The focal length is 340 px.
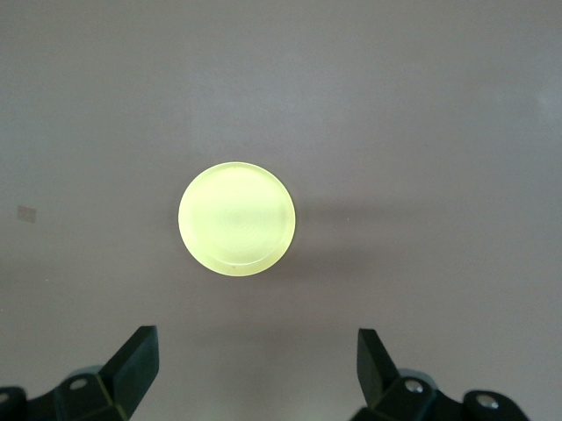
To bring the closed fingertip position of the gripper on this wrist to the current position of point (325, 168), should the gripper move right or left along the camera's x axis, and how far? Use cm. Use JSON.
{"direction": "right", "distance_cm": 7.8}

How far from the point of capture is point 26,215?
55.5 cm

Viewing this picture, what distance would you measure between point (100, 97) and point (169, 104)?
10.7 cm

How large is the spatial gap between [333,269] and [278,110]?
0.276m

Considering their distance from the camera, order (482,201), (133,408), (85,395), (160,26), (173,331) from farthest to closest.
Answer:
1. (173,331)
2. (482,201)
3. (160,26)
4. (133,408)
5. (85,395)

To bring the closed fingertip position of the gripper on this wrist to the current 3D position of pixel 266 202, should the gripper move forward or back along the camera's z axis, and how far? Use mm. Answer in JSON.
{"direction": "forward", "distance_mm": 388}

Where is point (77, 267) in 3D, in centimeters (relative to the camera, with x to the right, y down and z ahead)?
(-34.8, 9.5, 57.1)

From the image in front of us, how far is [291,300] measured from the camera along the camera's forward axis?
0.582 metres

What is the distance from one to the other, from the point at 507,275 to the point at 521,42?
0.374 meters

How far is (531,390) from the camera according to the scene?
610mm

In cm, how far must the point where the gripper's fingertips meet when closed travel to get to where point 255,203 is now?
39.8

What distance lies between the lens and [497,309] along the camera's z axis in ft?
1.918

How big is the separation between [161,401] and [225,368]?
0.136 meters

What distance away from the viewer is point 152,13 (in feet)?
1.658

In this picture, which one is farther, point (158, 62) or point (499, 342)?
point (499, 342)

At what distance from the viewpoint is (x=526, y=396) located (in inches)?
24.05

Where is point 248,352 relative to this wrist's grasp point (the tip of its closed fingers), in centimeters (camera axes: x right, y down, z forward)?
(-5.1, 18.8, 43.4)

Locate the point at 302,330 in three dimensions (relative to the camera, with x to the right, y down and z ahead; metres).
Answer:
(0.034, 0.206, 0.591)

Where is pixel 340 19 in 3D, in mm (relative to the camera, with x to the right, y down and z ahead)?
(86, -290, 508)

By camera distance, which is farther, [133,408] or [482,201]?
[482,201]

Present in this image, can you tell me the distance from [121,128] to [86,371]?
0.434m

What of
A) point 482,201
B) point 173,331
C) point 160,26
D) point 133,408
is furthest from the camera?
point 173,331

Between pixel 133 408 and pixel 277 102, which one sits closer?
pixel 133 408

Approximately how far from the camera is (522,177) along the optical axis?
54.9 centimetres

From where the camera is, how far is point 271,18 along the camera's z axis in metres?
0.508

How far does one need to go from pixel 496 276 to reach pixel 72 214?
0.720 m

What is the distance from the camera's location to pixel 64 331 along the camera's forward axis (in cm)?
58.9
